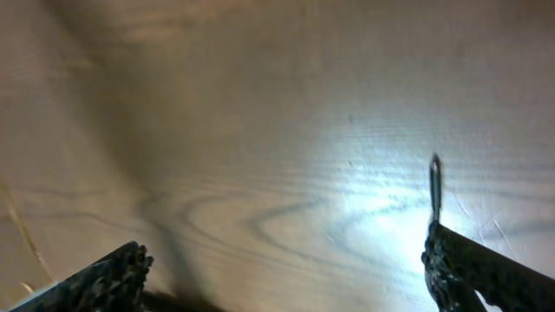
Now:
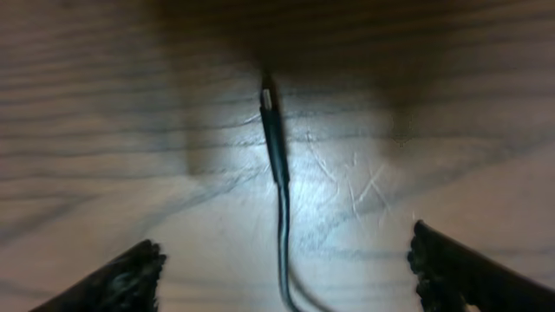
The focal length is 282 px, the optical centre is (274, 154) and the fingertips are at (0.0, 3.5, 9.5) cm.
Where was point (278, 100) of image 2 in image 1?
[441, 170]
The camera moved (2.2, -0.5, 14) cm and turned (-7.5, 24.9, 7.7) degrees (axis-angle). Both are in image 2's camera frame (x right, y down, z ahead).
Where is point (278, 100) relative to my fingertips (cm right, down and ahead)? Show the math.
Same point in image 1: (441, 170)
Lens distortion: small
With the camera's turn undone = (441, 170) rotated by (7.5, -24.9, -7.7) degrees = (301, 121)
Disparity in x = 301 - 278 = 23 px
Pixels from centre = 301 - 274 = 27 px
Depth = (focal length * move right - pixels from centre * move ahead) / disparity = (282 * 2.2 - 27 * 14) / 23 = (620.4 - 378) / 23 = 242.4 / 23 = 10.5 cm
Right of the camera = (x - centre x) * depth / focal length = (278 - 274) * 10.5 / 282 = 0.1 cm
Down from the camera = (y - centre y) * depth / focal length = (100 - 154) * 10.5 / 282 = -2.0 cm
Offset = (right, down, depth) - fingertips = (0.1, -2.0, 10.5) - (0.0, 3.5, 9.5) = (0.1, -5.5, 1.0) cm
If I closed now, would that point be between the fingertips? no
